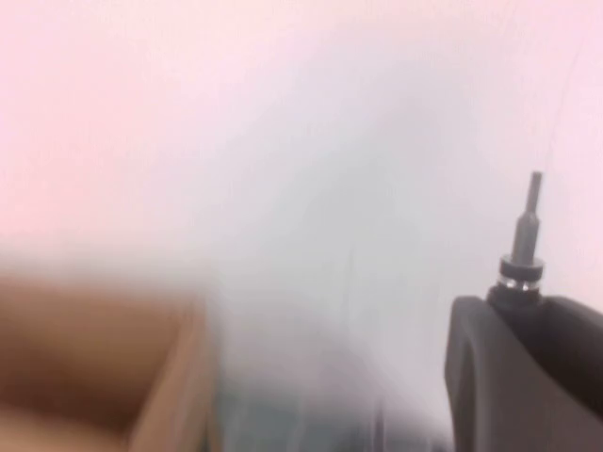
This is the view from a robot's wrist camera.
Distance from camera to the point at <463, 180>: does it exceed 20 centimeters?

Yes.

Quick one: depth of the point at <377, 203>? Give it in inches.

14.0 inches.

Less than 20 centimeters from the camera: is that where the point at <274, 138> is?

No.

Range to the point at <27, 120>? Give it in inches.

16.1 inches.

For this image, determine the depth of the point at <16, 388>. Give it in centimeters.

44.3 centimeters.

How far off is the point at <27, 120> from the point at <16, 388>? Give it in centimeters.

20.4 centimeters.

